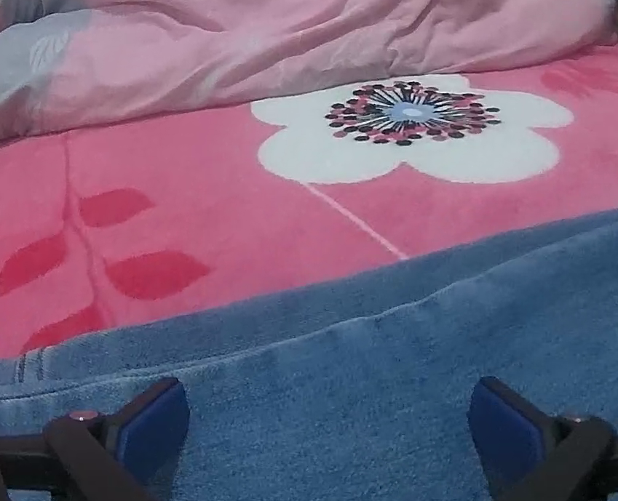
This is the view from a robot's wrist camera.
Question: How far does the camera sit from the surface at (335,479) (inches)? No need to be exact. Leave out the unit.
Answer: 5

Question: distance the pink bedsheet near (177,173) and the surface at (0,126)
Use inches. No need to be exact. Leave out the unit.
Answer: 9

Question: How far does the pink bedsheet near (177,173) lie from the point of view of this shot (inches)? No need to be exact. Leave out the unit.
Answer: 14

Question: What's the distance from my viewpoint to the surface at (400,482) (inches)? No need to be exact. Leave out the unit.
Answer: 5

